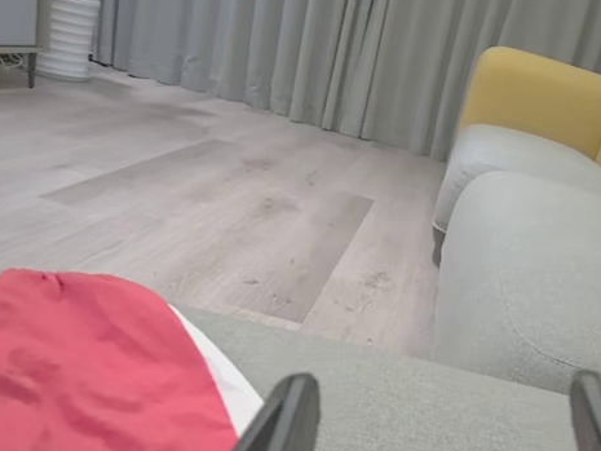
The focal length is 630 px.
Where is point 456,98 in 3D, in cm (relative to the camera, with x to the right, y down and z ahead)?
(86.3, -70.0, 356.2)

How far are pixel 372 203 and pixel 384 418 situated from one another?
79.52 inches

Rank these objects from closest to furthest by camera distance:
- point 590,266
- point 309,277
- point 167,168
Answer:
point 590,266 < point 309,277 < point 167,168

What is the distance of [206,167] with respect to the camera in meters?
2.320

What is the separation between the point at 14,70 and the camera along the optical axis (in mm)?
3186

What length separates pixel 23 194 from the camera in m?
1.712

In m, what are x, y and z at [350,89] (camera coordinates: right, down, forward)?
(0.292, -0.735, 3.679)

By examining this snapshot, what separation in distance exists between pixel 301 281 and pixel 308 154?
1496 mm

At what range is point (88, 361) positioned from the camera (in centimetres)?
32.4

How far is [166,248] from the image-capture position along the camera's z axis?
1.552 metres

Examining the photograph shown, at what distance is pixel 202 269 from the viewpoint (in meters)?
1.472

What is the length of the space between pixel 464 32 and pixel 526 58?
834mm

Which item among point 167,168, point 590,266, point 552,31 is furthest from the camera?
point 552,31

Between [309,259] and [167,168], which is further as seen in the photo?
[167,168]

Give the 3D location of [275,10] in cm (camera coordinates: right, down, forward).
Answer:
(-10.2, -111.7, 369.1)

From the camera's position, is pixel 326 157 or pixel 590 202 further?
pixel 326 157

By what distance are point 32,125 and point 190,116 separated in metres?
0.856

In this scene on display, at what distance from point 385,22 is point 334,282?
2.380 m

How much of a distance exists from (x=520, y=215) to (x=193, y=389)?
87.0 cm

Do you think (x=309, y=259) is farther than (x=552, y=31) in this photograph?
No

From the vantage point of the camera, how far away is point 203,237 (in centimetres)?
166.8

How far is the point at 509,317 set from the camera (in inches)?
26.09

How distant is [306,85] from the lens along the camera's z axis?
3725 millimetres
